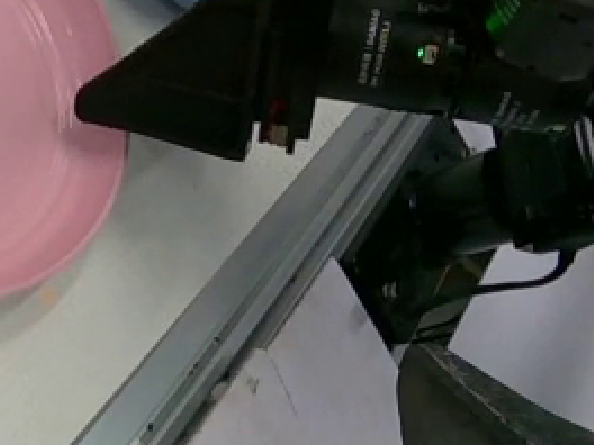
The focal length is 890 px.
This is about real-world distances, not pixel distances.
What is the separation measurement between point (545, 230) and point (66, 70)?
0.927 ft

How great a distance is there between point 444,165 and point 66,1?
0.327m

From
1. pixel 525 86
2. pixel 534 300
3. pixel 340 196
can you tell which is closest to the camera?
pixel 525 86

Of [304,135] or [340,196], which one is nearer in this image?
[304,135]

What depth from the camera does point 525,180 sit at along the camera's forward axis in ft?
1.725

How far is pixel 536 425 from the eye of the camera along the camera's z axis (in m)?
0.106

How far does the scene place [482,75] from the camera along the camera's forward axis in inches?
13.87

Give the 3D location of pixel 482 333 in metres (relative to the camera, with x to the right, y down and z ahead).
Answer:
(0.132, 0.081, 0.655)

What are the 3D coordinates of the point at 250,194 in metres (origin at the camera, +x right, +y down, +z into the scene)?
(-0.026, -0.015, 0.487)

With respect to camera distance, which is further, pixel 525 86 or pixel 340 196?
pixel 340 196

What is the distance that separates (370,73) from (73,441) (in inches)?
7.54

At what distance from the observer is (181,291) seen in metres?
0.427

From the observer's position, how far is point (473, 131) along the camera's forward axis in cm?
70.9

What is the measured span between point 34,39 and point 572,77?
9.01 inches

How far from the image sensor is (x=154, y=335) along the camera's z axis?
40.6 cm

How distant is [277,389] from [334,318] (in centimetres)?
7.0

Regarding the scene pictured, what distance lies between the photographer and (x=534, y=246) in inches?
20.96

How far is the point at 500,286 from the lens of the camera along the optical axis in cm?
68.2

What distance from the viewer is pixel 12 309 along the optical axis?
349 millimetres

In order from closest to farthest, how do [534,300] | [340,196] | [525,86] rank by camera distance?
[525,86], [340,196], [534,300]

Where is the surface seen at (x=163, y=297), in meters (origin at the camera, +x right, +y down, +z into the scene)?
(-0.064, 0.036, 0.416)

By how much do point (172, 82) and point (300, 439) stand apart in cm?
20.7

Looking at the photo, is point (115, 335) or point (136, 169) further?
point (136, 169)
